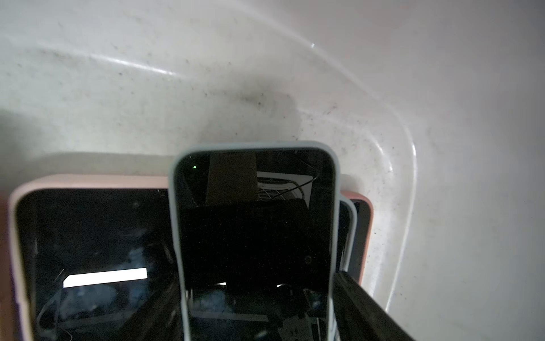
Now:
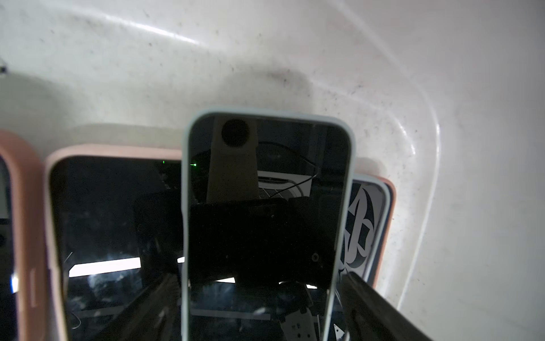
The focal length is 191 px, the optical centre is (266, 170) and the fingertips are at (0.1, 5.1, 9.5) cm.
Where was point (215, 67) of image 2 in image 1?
[188, 93]
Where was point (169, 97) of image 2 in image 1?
[142, 123]
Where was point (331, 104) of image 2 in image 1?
[308, 124]
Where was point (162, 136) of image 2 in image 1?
[136, 163]
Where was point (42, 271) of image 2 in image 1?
[9, 305]
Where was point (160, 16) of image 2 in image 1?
[129, 48]
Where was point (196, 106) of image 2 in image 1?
[170, 132]
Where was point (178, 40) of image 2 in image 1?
[149, 69]
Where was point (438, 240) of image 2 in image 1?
[419, 254]
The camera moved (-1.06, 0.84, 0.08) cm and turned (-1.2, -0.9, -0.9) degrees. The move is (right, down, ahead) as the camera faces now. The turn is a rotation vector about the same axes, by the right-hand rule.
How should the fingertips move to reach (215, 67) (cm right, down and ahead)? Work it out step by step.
Same point in image 1: (188, 93)
Lens distortion: small
Corrected for the turn = (188, 93) rotated by (1.2, 0.9, 0.9) degrees = (192, 88)
Parallax in x = 192 - 215 = -23 px
Pixels from centre = 192 - 266 = -74 px
Depth = (focal length · move right - pixels from centre · move ahead) / parallax = (191 · (-1.06) - (-74) · 0.08) / (-23) = (-202.46 - (-5.92)) / (-23) = -196.54 / (-23) = 8.5 cm
Right of the camera ≈ -2.2 cm
Down from the camera ≈ -4.3 cm
Offset = (right, down, depth) - fingertips = (-2.2, -4.3, 8.5) - (0.1, 5.1, 9.5) = (-2.3, -9.4, -1.0) cm
Would closing now pinch that exact spot? no
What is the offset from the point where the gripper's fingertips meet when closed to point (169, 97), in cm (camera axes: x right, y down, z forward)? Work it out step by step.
Same point in image 1: (142, 123)
Lens distortion: small
Corrected for the turn = (142, 123) rotated by (1.2, 0.9, 0.9) degrees = (146, 117)
Parallax in x = 146 - 169 = -23 px
Pixels from centre = 146 - 266 = -120 px
Depth = (focal length · move right - pixels from centre · move ahead) / parallax = (191 · (-1.06) - (-120) · 0.08) / (-23) = (-202.46 - (-9.6)) / (-23) = -192.86 / (-23) = 8.4 cm
Right of the camera ≈ -4.2 cm
Down from the camera ≈ -3.0 cm
Offset = (right, down, depth) - fingertips = (-4.2, -3.0, 8.4) - (0.1, 5.1, 9.5) = (-4.3, -8.1, -1.1) cm
Would closing now pinch that exact spot? no
